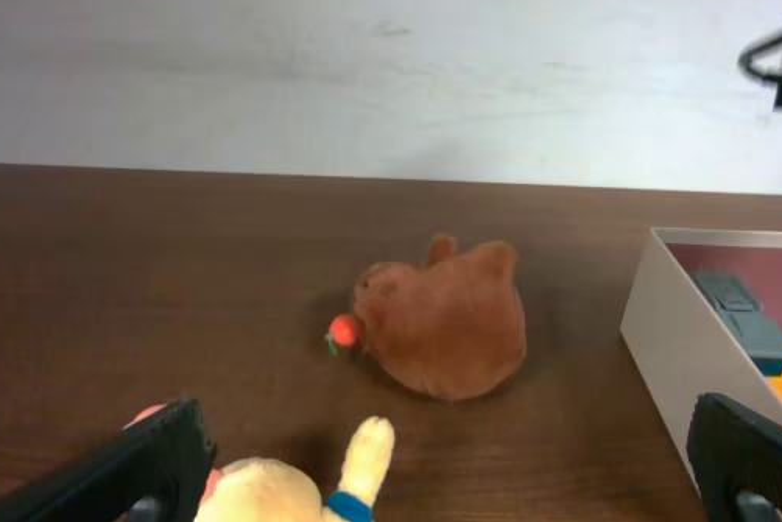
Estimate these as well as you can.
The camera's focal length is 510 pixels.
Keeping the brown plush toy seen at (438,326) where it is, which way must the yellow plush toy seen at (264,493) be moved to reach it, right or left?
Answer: right
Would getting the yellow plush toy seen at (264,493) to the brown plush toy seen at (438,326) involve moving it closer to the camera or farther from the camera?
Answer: farther
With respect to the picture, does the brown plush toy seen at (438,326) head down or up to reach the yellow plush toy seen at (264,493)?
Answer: down
